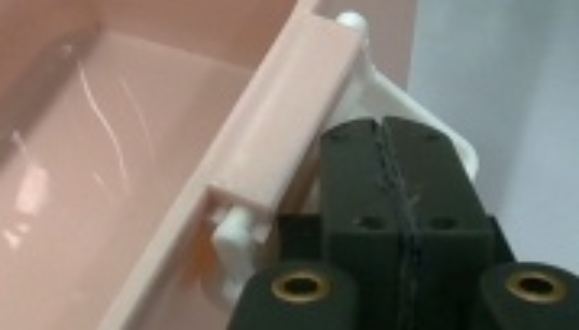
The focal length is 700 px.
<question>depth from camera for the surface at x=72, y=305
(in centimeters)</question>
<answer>21.9</answer>
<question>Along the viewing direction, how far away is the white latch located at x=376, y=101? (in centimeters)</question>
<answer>10.4</answer>
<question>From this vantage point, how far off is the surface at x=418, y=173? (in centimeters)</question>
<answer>9.5</answer>
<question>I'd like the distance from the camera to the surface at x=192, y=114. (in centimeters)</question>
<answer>26.0</answer>
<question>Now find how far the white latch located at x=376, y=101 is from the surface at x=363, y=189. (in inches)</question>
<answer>0.8</answer>
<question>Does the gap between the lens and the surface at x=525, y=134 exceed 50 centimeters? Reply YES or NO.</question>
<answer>NO</answer>
